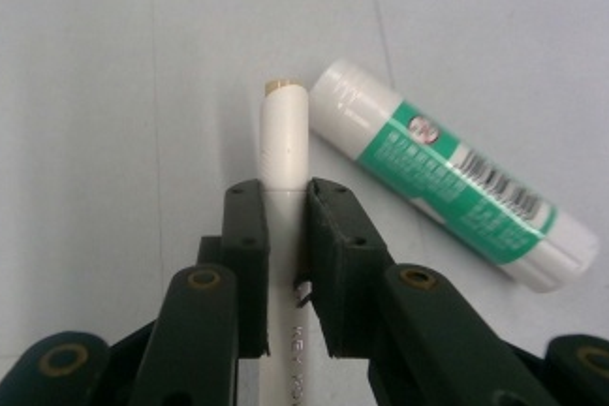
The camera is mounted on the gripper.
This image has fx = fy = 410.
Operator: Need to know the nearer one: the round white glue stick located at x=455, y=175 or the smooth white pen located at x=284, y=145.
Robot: Looks like the smooth white pen.
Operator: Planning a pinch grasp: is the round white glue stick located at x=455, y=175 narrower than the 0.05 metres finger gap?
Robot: Yep.
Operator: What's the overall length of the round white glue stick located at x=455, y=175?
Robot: around 98 millimetres
